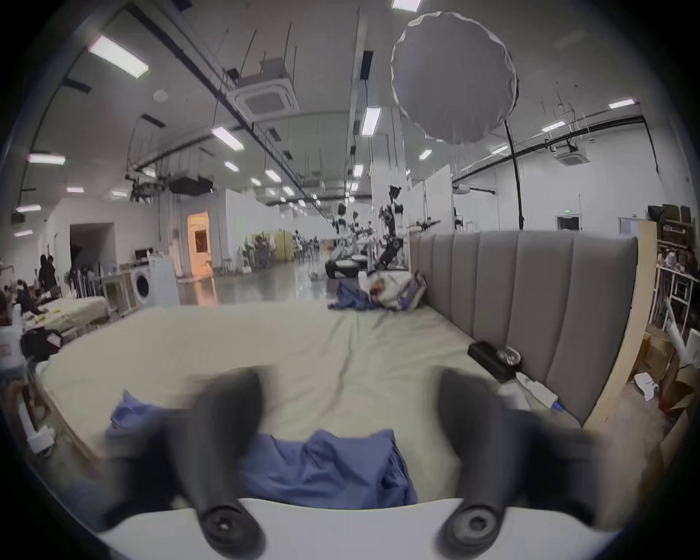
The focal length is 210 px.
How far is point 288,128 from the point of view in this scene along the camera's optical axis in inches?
224.72

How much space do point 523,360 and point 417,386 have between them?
0.291 m

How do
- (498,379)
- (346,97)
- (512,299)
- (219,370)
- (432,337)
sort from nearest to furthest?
1. (498,379)
2. (512,299)
3. (219,370)
4. (432,337)
5. (346,97)

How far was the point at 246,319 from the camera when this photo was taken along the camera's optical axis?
0.922m

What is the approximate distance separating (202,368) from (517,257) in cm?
94.6

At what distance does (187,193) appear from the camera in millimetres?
5596

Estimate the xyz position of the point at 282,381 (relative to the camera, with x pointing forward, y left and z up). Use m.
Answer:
(0.478, 0.175, -0.261)

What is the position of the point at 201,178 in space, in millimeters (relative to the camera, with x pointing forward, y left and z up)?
(5477, 5166, 3547)

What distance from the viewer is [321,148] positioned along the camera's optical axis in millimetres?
6688

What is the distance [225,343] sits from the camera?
0.669 metres

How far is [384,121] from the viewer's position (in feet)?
17.708

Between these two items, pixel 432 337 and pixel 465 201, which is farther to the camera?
pixel 465 201

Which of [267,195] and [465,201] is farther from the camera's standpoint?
[465,201]

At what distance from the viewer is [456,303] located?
0.721m

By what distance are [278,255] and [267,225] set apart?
1221mm

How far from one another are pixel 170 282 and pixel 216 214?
186.01 inches

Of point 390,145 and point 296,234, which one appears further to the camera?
point 296,234

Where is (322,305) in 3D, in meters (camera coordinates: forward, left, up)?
(1.113, 0.146, -0.135)

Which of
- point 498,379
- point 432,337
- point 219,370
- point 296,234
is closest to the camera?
point 498,379

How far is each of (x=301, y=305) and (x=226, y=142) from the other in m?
5.022

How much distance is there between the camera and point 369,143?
5814mm

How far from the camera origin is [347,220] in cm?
444.0

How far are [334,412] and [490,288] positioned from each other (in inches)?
21.05
